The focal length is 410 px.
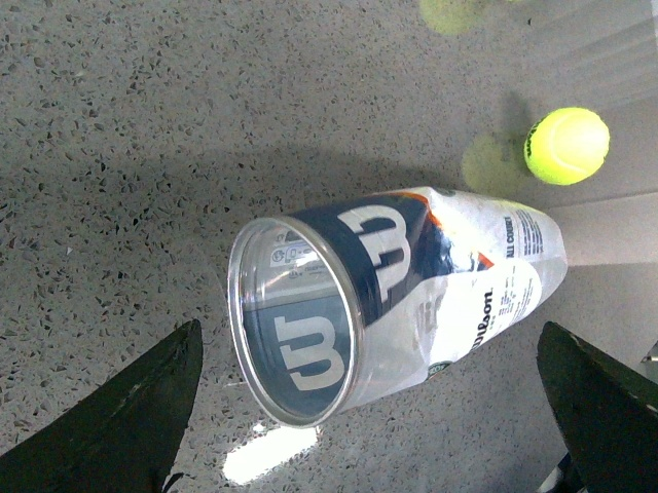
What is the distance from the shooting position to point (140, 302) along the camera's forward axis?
15.5cm

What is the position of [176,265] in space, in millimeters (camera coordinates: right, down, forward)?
(-62, 5, 165)

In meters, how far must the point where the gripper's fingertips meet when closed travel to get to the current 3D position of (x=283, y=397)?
0.081

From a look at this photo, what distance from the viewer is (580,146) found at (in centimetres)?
34.8

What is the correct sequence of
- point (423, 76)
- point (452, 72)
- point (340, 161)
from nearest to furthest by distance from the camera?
1. point (340, 161)
2. point (423, 76)
3. point (452, 72)

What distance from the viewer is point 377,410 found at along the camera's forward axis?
0.237 meters

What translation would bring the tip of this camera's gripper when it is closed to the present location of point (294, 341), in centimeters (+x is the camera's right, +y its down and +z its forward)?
(-2.4, 1.8, 8.0)

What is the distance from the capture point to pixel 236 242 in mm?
173

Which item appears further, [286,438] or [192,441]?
[286,438]

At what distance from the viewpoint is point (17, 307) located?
13.1cm

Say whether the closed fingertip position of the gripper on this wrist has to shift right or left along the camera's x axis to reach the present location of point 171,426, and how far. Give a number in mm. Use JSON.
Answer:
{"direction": "left", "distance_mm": 42}

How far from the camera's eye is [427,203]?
0.581 feet

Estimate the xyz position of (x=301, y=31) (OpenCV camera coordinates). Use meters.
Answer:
(-0.015, -0.120, 0.221)

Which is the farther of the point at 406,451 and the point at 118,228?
the point at 406,451

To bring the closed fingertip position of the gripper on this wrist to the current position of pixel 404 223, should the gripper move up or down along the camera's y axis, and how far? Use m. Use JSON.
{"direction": "up", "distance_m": 0.033}

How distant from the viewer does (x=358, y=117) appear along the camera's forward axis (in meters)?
0.245

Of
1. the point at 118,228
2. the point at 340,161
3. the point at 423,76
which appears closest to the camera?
the point at 118,228

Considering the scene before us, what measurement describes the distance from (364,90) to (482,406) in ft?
0.808

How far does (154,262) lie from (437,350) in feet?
0.389

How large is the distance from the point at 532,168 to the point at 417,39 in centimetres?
17.8

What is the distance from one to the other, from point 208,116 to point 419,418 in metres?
0.217

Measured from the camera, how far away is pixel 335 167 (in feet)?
0.750

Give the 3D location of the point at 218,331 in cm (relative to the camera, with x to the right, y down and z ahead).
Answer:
(-4.7, 3.4, 17.5)

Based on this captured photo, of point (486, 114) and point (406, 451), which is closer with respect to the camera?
point (406, 451)

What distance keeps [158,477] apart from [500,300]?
0.172m

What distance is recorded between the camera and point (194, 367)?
0.097m

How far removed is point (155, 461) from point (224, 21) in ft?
0.611
